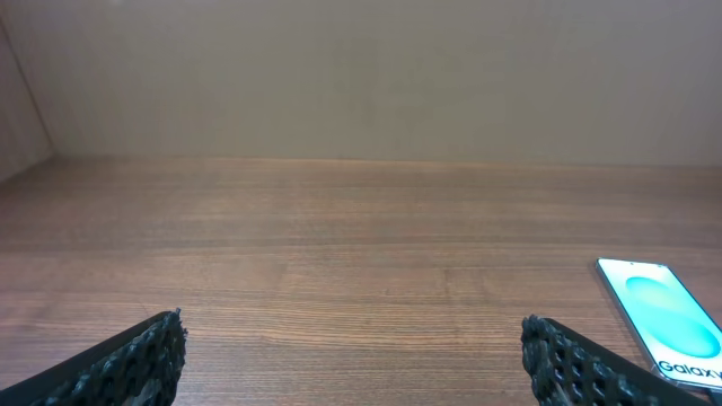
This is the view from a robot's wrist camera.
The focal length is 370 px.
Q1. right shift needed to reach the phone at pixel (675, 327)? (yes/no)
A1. yes

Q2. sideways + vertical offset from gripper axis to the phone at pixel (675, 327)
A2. 27.0 centimeters right; 16.0 centimeters down.

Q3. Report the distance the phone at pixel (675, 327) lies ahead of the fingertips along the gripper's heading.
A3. Roughly 16.3 centimeters.

